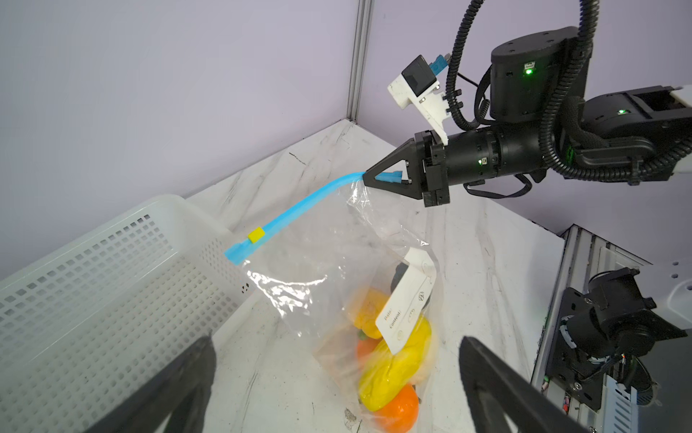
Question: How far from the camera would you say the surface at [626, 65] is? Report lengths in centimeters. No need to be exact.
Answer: 45

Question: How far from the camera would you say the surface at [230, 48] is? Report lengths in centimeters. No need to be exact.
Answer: 50

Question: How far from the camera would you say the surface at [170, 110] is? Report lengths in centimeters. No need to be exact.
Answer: 47

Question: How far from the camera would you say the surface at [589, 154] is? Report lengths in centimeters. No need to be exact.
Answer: 22

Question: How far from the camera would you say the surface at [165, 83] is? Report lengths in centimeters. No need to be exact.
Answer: 45

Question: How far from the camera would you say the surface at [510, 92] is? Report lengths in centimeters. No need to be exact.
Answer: 23

